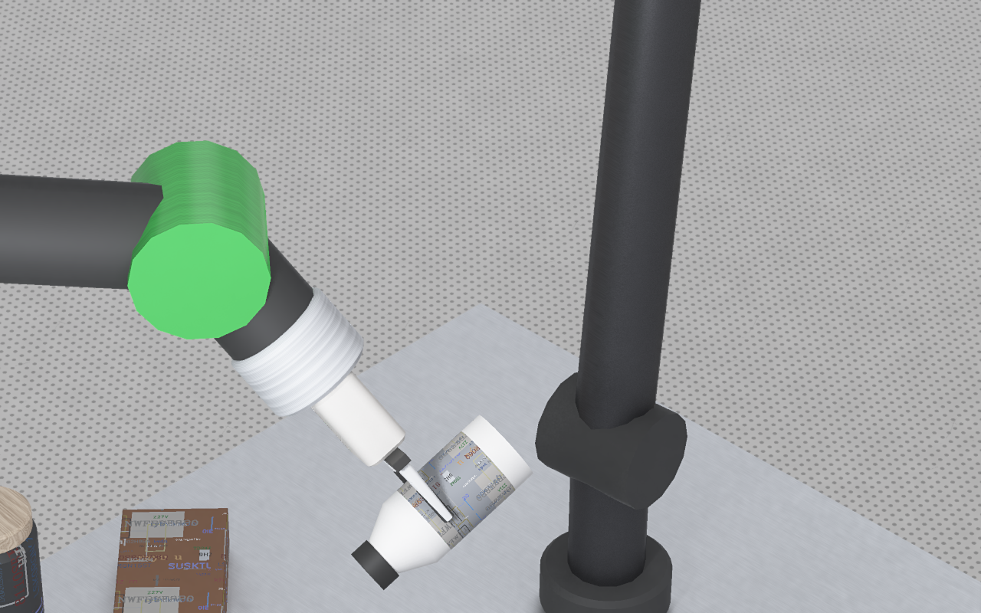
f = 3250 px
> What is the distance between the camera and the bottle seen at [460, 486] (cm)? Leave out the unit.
198
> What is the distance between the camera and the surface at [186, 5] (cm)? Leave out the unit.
481
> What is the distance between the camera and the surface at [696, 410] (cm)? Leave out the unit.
400
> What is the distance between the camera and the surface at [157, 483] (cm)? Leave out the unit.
387
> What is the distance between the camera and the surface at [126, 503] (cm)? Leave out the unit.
384
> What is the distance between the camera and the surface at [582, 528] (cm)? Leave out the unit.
227
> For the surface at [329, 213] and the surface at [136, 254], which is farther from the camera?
surface at [329, 213]
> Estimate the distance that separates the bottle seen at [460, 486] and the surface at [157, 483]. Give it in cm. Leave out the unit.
193
